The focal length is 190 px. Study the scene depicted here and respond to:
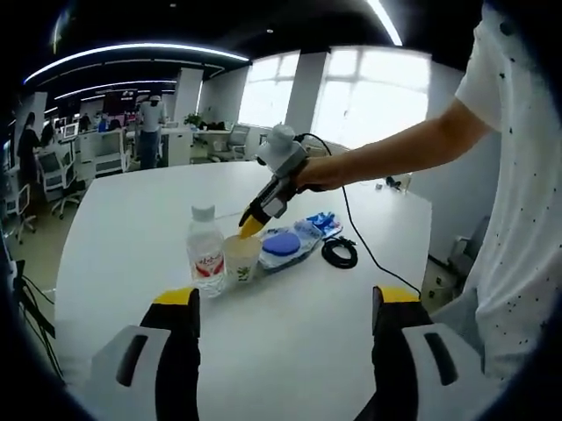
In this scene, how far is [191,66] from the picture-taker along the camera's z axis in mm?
3817

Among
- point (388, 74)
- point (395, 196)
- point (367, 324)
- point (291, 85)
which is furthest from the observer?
point (291, 85)

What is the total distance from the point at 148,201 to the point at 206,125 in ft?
10.762

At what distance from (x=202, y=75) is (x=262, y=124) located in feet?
11.022

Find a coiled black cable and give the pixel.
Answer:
(339, 253)

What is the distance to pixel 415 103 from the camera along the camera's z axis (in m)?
1.676

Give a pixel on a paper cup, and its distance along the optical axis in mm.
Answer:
[241,257], 297 mm

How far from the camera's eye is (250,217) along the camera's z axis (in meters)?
0.324

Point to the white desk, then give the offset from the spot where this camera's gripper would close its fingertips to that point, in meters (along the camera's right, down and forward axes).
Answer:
(290, 324), offset (0.009, 0.149, 0.147)

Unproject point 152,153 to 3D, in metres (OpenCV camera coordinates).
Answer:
(-1.956, -0.809, 2.087)

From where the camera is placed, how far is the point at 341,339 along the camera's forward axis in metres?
0.251

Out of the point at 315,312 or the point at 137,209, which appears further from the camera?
the point at 137,209

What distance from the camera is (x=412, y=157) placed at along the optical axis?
23.5cm

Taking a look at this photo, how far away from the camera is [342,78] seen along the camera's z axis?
2.324 metres

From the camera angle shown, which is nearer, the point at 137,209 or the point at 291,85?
the point at 137,209

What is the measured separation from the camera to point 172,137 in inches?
96.16

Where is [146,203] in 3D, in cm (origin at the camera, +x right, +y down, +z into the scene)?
(-48.0, -1.6, 49.9)

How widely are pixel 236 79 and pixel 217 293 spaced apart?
18.059ft

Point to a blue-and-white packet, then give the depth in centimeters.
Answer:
[294,239], 48.6 centimeters

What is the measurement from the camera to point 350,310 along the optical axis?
0.315 m

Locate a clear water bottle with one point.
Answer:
(205, 250)

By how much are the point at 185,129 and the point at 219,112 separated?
2.597 m
